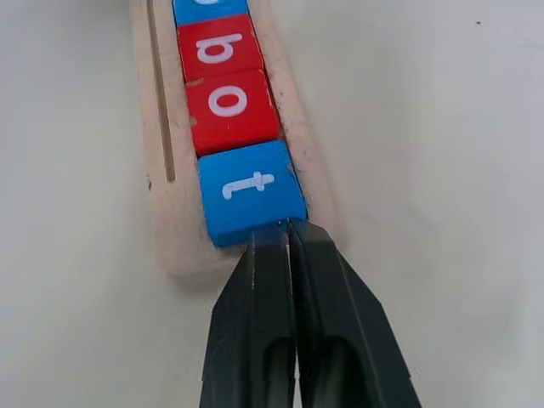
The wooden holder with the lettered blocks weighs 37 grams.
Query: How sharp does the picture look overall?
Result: The picture looks a little soft and slightly blurry, though the letters are still readable.
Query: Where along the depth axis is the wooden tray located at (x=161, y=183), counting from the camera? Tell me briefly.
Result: About 11.8 centimetres.
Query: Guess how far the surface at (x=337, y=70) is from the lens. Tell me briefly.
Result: It's 15.0 centimetres away.
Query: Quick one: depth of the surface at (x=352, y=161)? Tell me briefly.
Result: It's about 13.2 centimetres away.
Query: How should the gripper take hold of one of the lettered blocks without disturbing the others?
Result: Grip the end block gently by its sides and lift it straight up out of the holder.
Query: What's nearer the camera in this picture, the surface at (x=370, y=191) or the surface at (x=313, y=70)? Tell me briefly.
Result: The closer one is the surface at (x=370, y=191).
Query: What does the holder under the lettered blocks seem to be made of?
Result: It seems to be made of light-colored wood.
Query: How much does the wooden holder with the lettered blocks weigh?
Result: 37 grams
